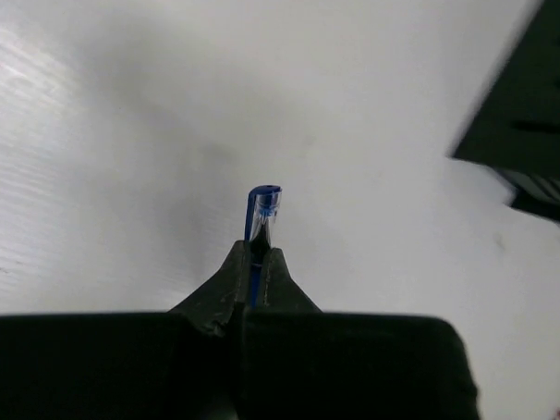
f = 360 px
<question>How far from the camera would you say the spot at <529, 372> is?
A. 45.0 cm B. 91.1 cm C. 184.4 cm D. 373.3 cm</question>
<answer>A. 45.0 cm</answer>
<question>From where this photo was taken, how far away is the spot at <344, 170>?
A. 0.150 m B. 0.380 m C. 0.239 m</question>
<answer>C. 0.239 m</answer>
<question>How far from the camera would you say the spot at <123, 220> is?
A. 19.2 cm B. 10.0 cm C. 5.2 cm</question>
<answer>A. 19.2 cm</answer>
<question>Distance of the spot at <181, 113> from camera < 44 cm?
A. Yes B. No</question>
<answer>A. Yes</answer>
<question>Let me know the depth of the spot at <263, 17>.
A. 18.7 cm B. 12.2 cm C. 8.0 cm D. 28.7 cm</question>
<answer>A. 18.7 cm</answer>
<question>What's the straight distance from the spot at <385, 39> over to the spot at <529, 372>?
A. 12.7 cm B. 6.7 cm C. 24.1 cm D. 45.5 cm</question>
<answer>D. 45.5 cm</answer>
